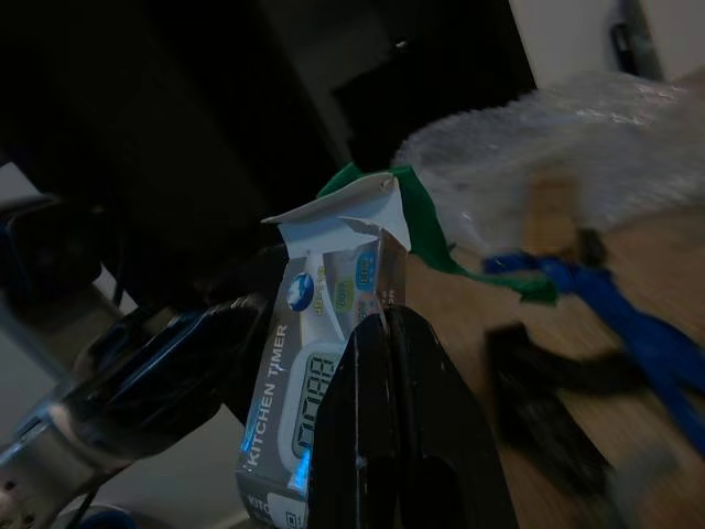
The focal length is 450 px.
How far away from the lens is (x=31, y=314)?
22.9 centimetres

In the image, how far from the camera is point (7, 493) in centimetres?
22.4

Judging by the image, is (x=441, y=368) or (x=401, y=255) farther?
(x=401, y=255)

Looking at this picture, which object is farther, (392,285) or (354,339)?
(392,285)

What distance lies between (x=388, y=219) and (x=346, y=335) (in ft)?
0.113

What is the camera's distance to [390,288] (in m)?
0.128

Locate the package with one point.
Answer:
[314, 380]

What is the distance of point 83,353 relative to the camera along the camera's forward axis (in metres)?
0.224

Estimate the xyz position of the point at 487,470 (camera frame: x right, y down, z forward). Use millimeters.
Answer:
(19, 31, 64)

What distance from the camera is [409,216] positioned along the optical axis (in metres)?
0.137

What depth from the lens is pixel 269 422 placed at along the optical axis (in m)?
0.131

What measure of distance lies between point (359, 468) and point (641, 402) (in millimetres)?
213

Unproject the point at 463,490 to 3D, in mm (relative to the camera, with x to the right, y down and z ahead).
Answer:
(15, 32, 61)

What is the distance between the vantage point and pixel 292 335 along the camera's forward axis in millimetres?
141

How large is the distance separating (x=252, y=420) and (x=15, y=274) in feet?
0.513

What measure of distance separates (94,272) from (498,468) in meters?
0.247

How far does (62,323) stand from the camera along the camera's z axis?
23.9cm

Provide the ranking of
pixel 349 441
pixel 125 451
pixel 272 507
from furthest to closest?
pixel 125 451 > pixel 272 507 > pixel 349 441
